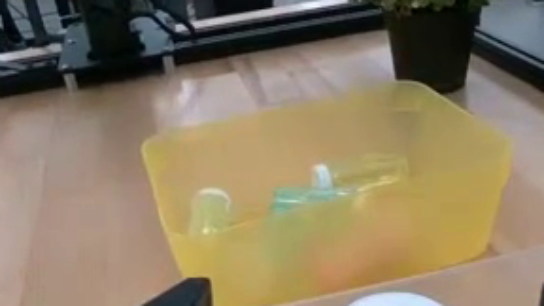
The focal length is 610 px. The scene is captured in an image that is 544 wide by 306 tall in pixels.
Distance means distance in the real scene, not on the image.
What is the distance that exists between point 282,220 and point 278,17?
556mm

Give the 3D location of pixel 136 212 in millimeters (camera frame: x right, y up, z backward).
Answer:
(-92, -41, -427)

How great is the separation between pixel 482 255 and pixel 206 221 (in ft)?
0.564

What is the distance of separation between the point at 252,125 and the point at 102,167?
172 millimetres

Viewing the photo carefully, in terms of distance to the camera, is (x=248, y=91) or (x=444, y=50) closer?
(x=444, y=50)

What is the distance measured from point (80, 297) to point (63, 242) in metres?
0.062

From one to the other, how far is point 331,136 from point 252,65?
316 mm

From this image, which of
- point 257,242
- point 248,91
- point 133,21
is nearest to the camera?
point 257,242

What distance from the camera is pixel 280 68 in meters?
0.699

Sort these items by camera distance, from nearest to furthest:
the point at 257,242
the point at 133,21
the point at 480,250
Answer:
the point at 257,242 → the point at 480,250 → the point at 133,21

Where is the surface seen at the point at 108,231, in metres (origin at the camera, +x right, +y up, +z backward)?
(-0.105, -0.051, -0.404)

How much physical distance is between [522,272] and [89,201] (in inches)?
11.84

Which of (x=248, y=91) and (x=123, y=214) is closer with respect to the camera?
(x=123, y=214)

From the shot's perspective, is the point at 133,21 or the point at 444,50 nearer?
the point at 444,50

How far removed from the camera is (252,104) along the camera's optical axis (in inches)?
23.86

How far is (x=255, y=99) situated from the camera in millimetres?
620

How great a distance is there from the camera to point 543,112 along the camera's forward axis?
1.676ft

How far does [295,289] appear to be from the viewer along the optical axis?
1.054 feet

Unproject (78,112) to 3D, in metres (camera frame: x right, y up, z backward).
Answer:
(-0.191, 0.039, -0.633)

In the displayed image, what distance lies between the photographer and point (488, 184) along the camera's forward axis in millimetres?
323

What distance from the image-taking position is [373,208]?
1.014ft

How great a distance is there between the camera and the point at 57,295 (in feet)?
1.118

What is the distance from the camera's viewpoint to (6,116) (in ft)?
2.106
